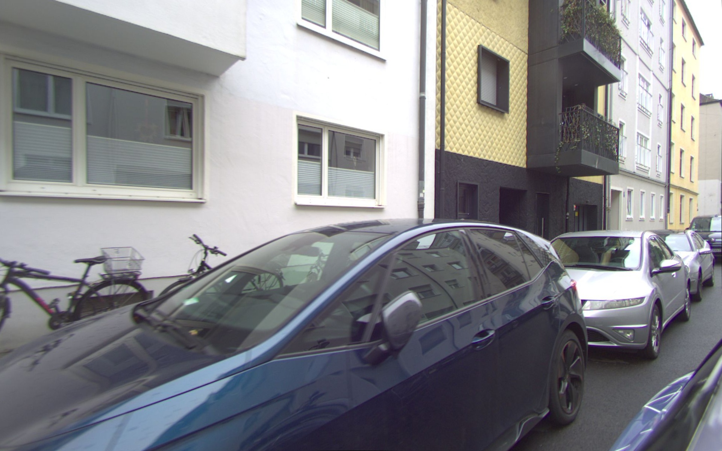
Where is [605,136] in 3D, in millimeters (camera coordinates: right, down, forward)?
(7335, -2378, 10969)

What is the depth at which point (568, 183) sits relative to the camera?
12.9m

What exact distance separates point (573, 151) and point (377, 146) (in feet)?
20.2

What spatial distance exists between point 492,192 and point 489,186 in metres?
0.17

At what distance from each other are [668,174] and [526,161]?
63.0 ft

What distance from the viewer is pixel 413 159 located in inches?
301

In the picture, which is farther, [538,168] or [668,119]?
[668,119]

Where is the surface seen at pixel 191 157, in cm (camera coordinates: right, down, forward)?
(-220, -82, 497)

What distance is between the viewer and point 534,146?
10.8 meters

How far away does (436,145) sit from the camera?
8.14 m

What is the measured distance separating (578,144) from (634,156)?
11275 mm

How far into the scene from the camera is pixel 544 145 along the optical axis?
10587mm

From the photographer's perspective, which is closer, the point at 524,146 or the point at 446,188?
the point at 446,188

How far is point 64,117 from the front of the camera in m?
7.08

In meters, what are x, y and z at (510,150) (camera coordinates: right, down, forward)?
(4.23, -1.87, 10.25)

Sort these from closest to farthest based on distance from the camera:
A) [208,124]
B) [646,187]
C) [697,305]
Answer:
[208,124] → [697,305] → [646,187]

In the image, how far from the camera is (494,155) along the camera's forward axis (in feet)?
31.8

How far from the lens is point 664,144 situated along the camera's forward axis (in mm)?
22523

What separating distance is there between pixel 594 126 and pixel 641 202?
12.0m

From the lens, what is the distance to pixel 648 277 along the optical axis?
436 cm

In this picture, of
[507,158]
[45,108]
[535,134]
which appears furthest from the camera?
[535,134]

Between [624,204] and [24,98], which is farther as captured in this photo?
[624,204]

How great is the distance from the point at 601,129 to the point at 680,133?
2139 centimetres
